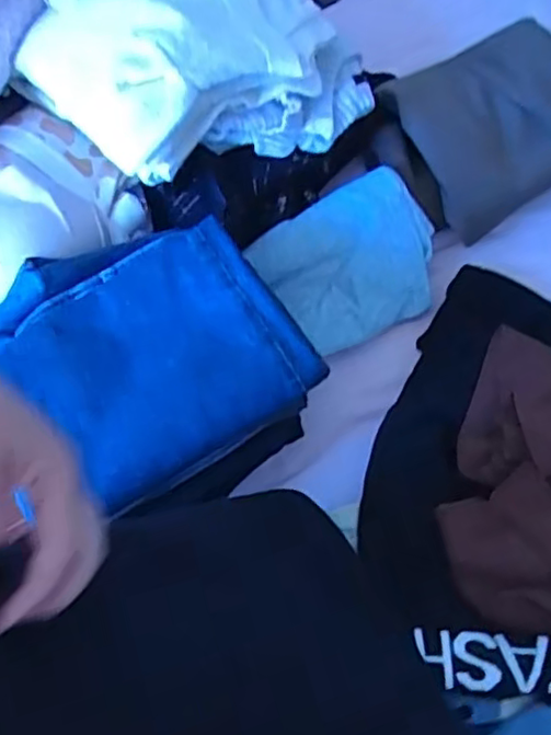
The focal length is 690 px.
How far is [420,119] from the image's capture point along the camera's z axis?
2.543 ft

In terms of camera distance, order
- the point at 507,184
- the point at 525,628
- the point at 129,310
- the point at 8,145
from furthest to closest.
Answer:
the point at 507,184
the point at 8,145
the point at 129,310
the point at 525,628

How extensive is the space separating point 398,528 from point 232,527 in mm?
162

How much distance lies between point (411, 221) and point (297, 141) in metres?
0.144

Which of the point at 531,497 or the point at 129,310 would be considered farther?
the point at 129,310

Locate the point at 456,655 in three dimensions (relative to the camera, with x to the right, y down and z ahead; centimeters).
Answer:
(15.2, 24.2, 56.4)

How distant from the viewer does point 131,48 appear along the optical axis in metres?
0.601

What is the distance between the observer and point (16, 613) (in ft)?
0.990

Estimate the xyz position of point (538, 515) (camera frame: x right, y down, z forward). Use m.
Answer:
(0.217, 0.122, 0.557)

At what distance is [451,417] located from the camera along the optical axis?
0.647 metres

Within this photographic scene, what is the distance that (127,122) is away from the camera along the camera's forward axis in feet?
1.977

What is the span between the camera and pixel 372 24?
3.058 ft

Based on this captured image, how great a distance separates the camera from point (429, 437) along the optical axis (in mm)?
644

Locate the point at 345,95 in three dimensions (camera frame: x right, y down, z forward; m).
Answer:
(0.070, -0.268, 0.701)

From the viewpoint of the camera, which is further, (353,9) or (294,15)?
(353,9)

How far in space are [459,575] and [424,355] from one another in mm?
256

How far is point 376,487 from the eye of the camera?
2.078 ft

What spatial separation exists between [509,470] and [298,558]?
0.668 feet

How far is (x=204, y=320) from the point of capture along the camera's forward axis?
61.2 cm

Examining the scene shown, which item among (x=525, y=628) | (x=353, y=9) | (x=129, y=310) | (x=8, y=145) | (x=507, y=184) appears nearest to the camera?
(x=525, y=628)

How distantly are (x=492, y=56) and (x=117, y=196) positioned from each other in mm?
463

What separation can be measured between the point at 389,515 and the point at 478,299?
269 mm

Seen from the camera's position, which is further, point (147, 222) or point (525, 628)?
point (147, 222)
